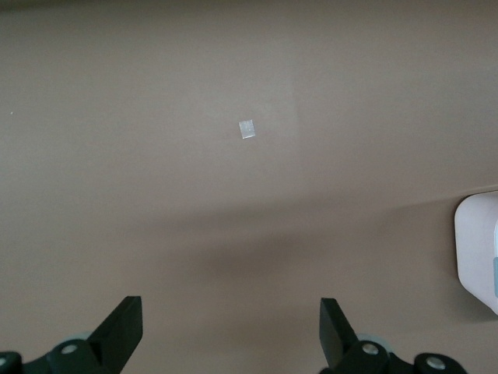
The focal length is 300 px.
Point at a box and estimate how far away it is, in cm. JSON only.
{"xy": [478, 252], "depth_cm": 50.6}
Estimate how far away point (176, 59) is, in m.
0.524
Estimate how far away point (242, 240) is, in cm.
57.3
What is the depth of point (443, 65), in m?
0.530
